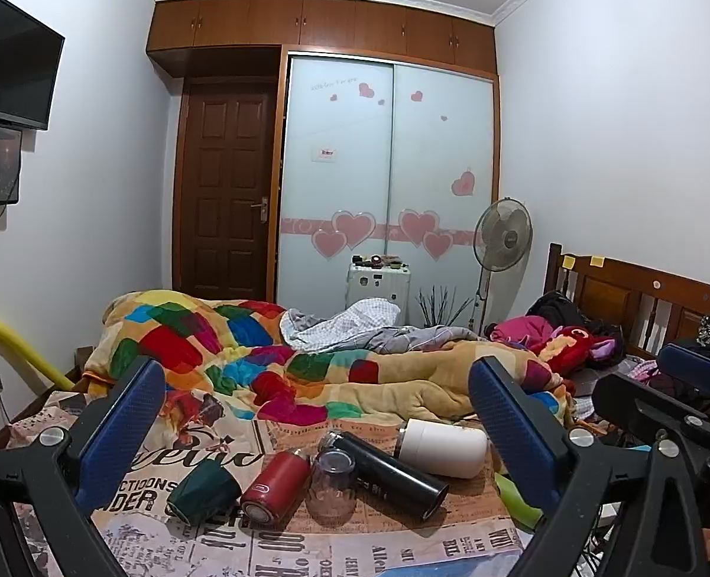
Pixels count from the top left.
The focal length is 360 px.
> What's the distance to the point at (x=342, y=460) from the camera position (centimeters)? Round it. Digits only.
45
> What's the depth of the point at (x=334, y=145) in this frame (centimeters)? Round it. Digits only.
222
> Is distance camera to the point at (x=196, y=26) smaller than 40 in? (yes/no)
No.
